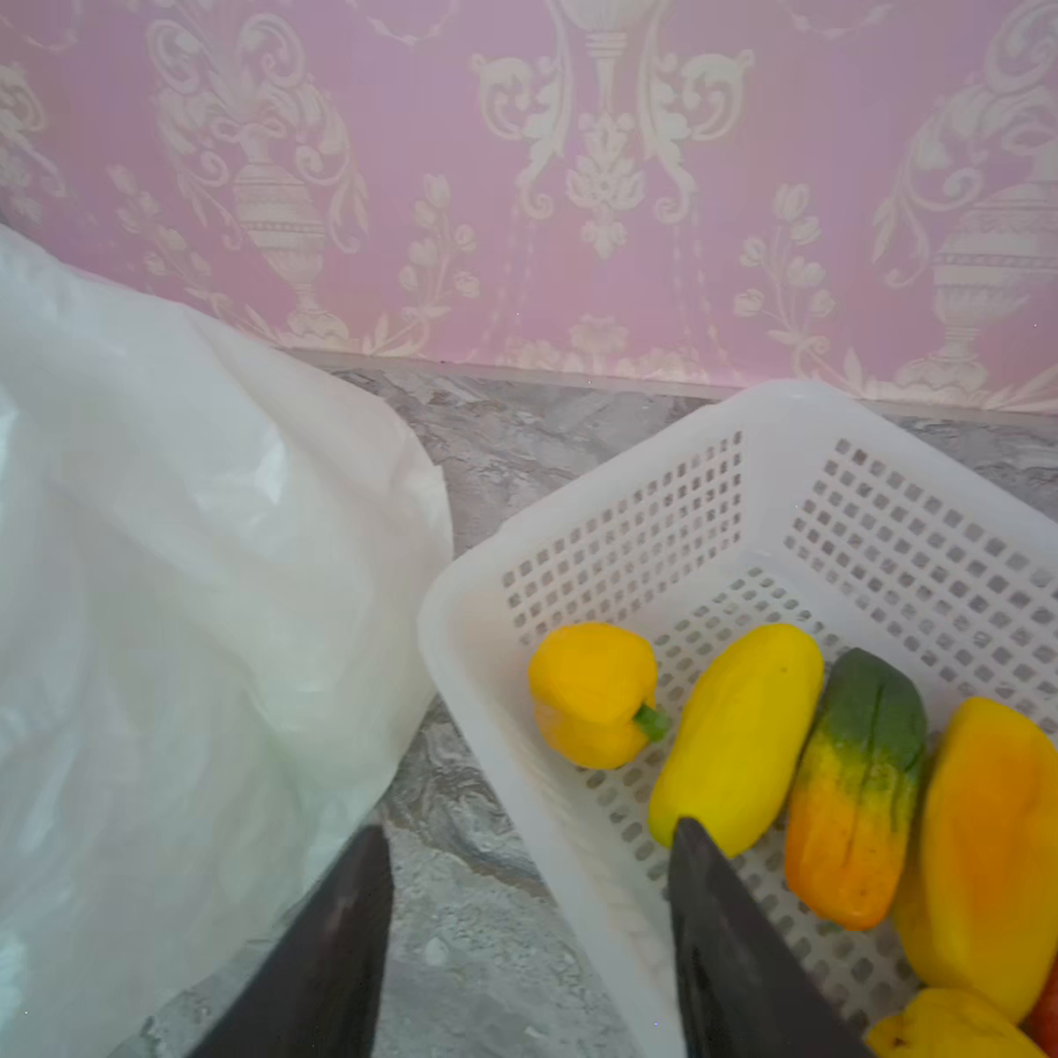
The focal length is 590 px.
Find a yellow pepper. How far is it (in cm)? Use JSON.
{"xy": [591, 690], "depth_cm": 27.8}
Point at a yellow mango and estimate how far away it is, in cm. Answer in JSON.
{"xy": [739, 733], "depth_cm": 27.4}
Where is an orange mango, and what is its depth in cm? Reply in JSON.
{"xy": [986, 834], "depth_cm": 24.6}
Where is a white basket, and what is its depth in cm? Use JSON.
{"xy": [774, 404], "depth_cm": 33.9}
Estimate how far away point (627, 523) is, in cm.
32.6
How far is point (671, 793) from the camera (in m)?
0.268
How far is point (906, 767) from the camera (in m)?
0.267
